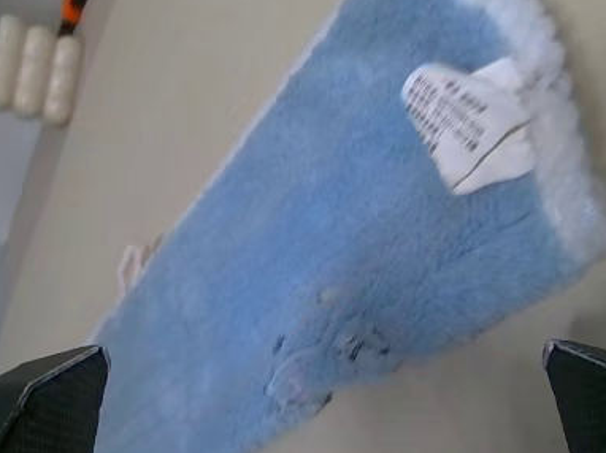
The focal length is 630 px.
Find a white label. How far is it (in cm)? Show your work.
Pixel: (475, 122)
Edge pixels: (420, 137), (523, 104)
Size in pixels = √((523 − 420)² + (137 − 104)²) = 108 px
True size ≈ 2.3 cm
Distance from the camera = focal length × true size ÷ size in pixels = 630 × 2.3 ÷ 108 = 13.4 cm
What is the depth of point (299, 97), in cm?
19.7
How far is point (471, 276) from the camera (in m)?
0.125
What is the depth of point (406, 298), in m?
0.141
